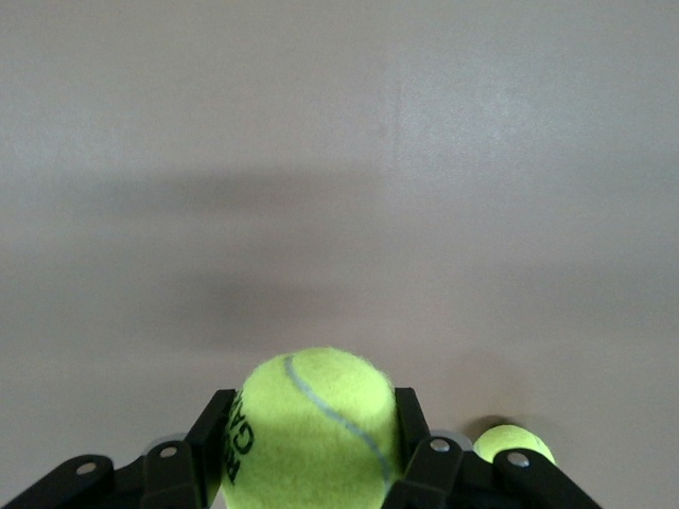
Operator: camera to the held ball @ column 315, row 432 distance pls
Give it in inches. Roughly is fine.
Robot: It's roughly 5 inches from the lens.
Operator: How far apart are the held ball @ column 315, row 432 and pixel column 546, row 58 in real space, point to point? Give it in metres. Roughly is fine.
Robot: Around 0.30 metres, point to point.
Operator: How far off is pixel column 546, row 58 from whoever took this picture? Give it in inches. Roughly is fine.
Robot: 11 inches or so.
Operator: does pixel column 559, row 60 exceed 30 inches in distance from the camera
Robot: no
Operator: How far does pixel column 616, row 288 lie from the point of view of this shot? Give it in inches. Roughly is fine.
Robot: 13 inches, roughly.
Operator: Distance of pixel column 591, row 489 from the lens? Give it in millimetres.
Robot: Roughly 385 millimetres from the viewpoint.
